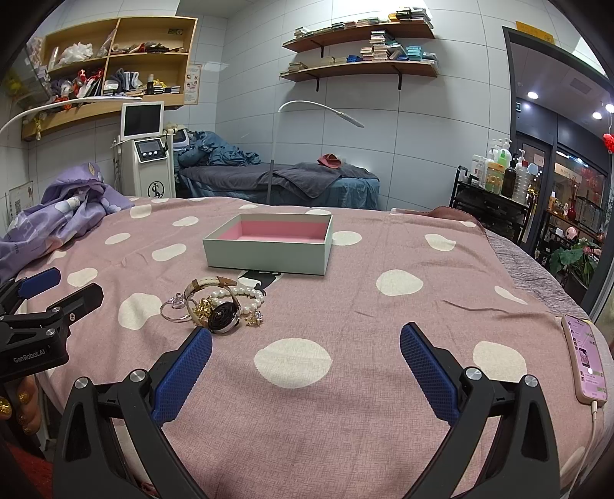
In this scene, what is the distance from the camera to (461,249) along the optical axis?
1.288 feet

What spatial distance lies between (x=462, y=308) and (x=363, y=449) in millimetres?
211

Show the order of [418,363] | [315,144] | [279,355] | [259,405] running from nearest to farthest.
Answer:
[418,363], [259,405], [279,355], [315,144]

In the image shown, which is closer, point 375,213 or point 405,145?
point 375,213

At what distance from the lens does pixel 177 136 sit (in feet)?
6.410

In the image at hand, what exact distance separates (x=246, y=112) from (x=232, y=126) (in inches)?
12.17

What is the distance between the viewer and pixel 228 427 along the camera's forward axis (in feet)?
0.429

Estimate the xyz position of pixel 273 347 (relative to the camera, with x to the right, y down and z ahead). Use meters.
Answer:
(-0.032, 0.083, 0.210)

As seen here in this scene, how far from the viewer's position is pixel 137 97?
1.060 meters

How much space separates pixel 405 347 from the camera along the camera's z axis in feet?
0.337

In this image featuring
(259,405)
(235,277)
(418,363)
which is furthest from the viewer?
(235,277)

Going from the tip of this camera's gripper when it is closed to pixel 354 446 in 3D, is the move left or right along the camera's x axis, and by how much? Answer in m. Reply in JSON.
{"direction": "right", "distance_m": 0.031}

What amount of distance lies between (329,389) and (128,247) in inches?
18.80

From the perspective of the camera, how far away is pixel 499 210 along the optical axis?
2.193ft

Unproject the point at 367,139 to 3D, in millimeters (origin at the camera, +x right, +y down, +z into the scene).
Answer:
(416, -815, 1426)

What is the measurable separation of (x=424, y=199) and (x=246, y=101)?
203.0 cm

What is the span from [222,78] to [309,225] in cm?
301.0

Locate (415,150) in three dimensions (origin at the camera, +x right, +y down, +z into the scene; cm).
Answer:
(67.3, -67.2, 124.8)

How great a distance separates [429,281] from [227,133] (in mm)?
2831

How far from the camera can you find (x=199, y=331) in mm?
100

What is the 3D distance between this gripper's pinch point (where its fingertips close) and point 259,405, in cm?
8.2

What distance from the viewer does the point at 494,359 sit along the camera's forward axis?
0.535 ft

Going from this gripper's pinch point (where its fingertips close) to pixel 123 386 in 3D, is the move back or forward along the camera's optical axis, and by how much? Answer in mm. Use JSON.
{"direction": "back", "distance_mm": 76}

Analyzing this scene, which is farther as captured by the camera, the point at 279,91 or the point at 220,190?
the point at 279,91

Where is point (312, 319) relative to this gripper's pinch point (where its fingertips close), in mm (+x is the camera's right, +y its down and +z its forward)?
(5, 29, 121)

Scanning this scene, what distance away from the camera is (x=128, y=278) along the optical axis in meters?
0.299

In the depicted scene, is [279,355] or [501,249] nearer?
[279,355]
